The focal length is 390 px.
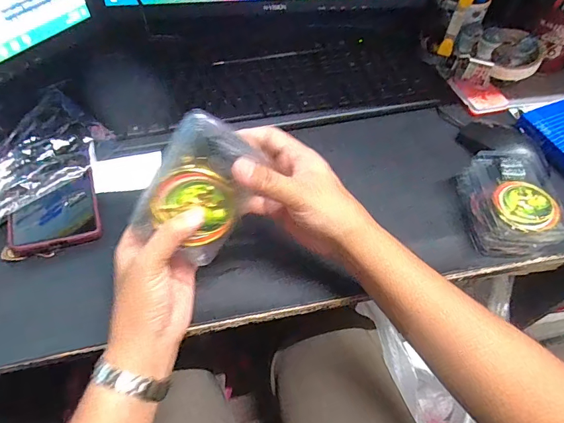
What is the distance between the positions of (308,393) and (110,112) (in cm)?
40.5

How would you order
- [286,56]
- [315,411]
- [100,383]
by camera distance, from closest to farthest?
1. [100,383]
2. [315,411]
3. [286,56]

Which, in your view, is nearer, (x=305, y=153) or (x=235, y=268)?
(x=305, y=153)

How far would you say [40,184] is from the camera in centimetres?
39.4

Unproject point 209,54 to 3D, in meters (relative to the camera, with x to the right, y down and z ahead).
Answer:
(-0.098, -0.213, 0.536)

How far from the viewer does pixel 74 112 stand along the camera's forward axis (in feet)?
1.42

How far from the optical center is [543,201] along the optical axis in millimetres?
403

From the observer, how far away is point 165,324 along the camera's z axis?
30.4 cm

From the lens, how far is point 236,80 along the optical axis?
0.52 meters

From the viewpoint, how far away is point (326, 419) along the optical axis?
445mm

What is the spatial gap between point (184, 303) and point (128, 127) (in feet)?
0.79

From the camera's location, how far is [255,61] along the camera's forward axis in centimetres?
54.0

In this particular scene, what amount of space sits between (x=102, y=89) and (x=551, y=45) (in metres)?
0.65

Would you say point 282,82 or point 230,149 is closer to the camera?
point 230,149

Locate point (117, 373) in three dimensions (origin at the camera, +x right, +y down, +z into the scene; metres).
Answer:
(-0.118, 0.117, 0.284)

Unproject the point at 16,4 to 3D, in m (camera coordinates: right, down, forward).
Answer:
(-0.262, -0.204, 0.390)

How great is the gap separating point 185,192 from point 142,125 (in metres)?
0.21

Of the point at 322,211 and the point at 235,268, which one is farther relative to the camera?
the point at 235,268

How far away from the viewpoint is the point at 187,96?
50.0cm

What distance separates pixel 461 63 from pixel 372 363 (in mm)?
449

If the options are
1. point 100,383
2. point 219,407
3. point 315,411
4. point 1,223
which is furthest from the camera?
point 219,407

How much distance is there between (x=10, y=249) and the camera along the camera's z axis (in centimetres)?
37.1

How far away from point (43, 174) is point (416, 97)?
465 millimetres
